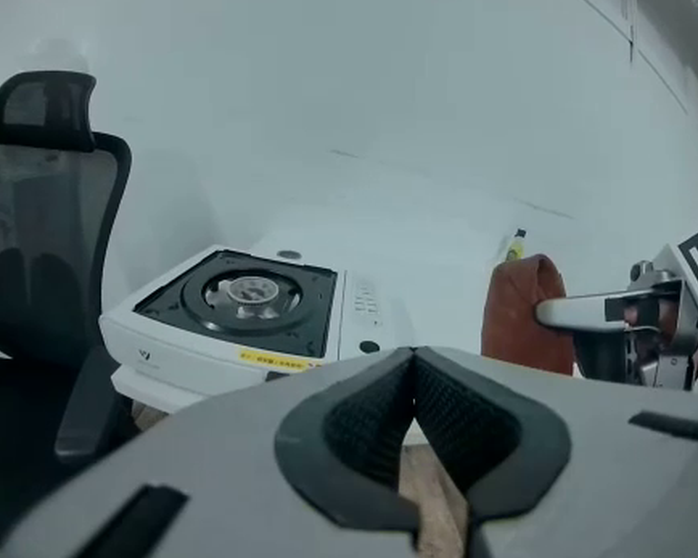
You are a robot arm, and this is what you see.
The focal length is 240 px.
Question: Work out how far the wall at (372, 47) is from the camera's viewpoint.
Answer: 54.3 cm or so.

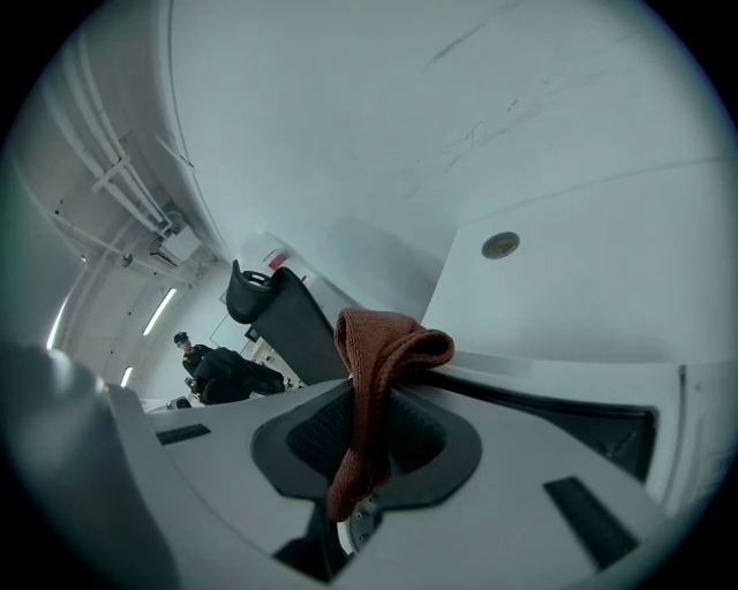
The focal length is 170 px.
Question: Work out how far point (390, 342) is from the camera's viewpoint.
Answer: 10.2 cm or so.

